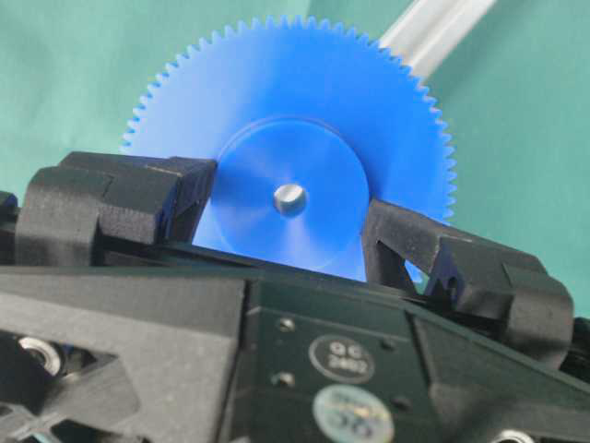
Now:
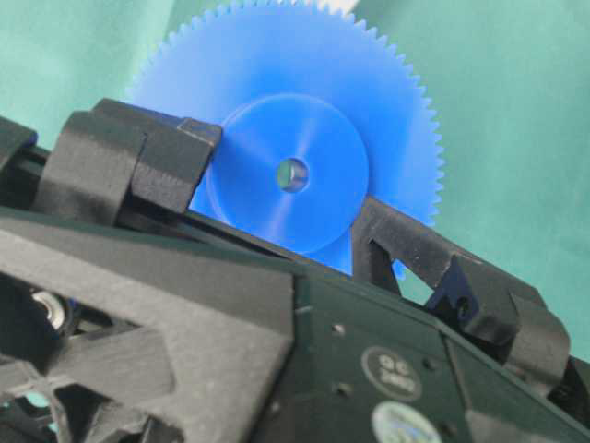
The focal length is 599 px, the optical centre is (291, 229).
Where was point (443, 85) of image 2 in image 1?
[545, 146]
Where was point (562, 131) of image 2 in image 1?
out of view
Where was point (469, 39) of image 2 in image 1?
[577, 108]
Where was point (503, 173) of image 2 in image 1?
[584, 232]
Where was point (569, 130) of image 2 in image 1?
out of view
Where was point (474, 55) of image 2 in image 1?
[578, 124]
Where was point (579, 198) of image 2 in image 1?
out of view
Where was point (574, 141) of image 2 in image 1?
out of view
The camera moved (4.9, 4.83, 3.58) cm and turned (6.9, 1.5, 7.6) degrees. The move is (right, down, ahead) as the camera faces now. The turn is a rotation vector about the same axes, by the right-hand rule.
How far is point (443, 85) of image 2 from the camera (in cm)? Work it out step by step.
In image 1: (545, 146)
Lens distortion: small
With the camera's turn undone = (545, 146) rotated by (-6.9, -1.5, -7.6) degrees = (516, 188)
Shift in y = 188 - 85 = 103 px
Pixels from centre = 188 - 229 = -41 px
Depth = (focal length · move down - pixels from centre · move ahead) / shift = (599 · 4.83 - (-41) · 3.58) / 103 = (2893.17 - (-146.78)) / 103 = 3039.95 / 103 = 29.5 cm
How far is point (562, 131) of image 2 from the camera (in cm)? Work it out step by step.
In image 1: out of view, so can't triangulate
Depth ≈ 29.1 cm
